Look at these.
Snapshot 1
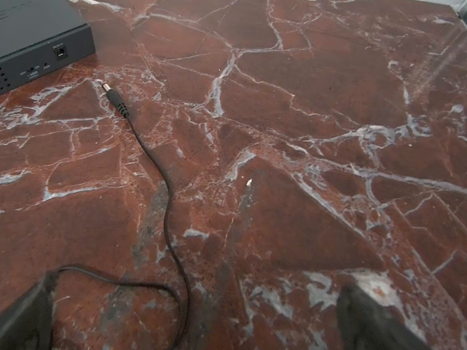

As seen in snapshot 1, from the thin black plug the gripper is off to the right.
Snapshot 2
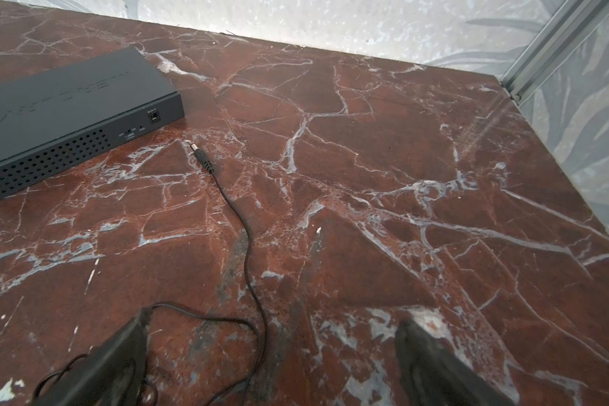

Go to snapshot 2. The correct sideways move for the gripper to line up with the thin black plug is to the left.
